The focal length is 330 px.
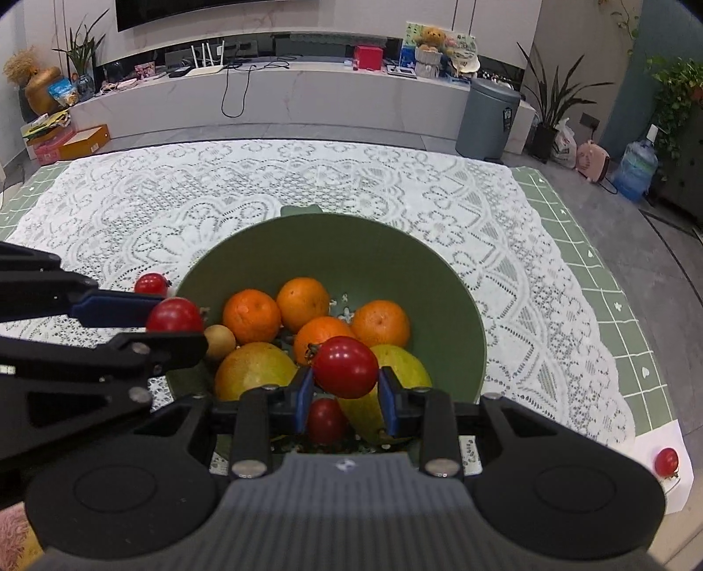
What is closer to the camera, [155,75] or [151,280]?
[151,280]

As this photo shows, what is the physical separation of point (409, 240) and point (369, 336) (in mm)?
76

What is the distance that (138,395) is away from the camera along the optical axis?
78 mm

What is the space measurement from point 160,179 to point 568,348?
23.05 inches

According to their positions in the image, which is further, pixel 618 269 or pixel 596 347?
pixel 618 269

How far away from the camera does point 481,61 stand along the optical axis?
4.598ft

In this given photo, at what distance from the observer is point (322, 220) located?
0.25 meters

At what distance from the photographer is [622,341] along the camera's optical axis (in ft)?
0.95

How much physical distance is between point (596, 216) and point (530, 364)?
158.0cm

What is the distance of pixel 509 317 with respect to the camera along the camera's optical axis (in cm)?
30.3

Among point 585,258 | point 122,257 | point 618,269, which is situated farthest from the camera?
point 618,269

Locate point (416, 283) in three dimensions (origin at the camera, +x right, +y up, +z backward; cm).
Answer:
(5.2, 1.0, -24.6)

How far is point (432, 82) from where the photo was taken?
135.0 cm

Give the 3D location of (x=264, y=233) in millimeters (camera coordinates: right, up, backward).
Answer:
(-63, 48, -242)

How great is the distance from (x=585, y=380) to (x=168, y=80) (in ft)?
6.61

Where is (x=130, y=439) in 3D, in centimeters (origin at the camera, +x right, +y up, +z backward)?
(-4.9, -3.2, -5.7)

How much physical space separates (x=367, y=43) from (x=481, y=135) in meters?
0.82

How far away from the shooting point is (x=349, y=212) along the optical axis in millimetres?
388

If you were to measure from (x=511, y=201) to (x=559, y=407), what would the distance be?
33.0cm

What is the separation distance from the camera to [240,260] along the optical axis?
238mm

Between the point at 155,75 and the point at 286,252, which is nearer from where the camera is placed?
the point at 286,252

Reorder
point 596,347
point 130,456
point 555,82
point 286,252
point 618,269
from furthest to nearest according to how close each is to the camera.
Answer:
1. point 555,82
2. point 618,269
3. point 596,347
4. point 286,252
5. point 130,456

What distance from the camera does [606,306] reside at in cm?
32.4
